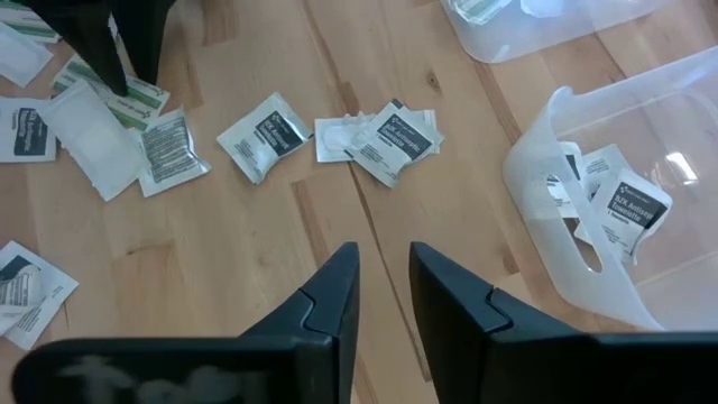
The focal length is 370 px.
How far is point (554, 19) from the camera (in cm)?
29.2
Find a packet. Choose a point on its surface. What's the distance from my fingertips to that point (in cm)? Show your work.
Where the fingertips would meet: pixel (392, 262), depth ≈ 10.9 cm
Packet: pixel (267, 135), depth ≈ 26.7 cm
Ahead = object depth − fingertip depth = 26.7 − 10.9 = 15.8 cm
Right of the fingertips ≈ -7.6 cm
Down from the fingertips ≈ -6.6 cm
Distance = √(ahead² + right² + down²) = √(15.8² + (-7.6)² + (-6.6)²) = 18.7 cm
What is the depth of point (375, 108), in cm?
27.6
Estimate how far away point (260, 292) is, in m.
0.24
